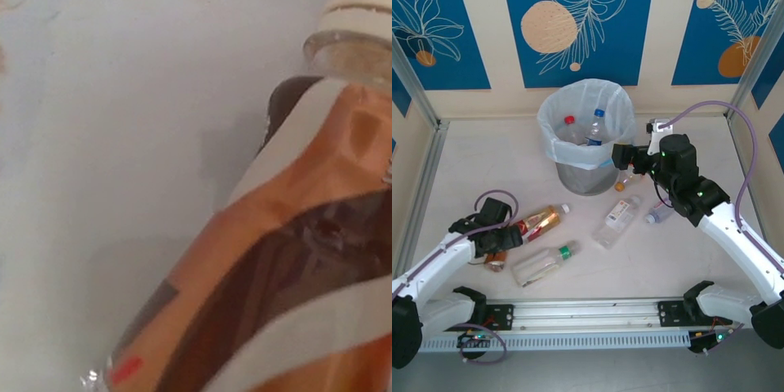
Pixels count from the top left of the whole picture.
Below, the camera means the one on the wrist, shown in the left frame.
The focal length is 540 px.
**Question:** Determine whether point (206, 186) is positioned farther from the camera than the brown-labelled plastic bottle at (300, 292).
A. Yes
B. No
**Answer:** A

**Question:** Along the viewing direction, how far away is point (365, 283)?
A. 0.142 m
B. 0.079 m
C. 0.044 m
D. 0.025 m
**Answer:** B

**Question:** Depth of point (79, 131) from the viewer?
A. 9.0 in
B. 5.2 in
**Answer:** B

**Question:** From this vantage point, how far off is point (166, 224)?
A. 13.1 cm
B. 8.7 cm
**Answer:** A

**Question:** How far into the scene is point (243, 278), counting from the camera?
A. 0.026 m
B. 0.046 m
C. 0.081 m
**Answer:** C

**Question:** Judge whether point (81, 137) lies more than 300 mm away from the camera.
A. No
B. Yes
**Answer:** A

